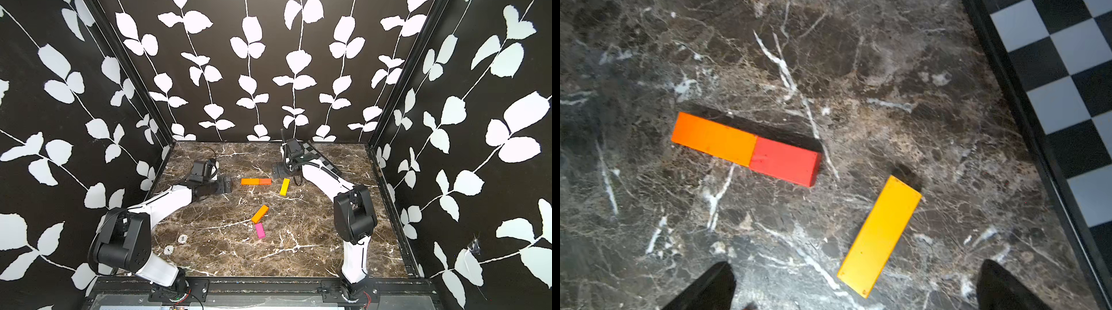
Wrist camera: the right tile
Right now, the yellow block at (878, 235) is 11.0cm from the gripper tips.
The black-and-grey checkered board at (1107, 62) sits 22.5cm from the gripper's fingertips.
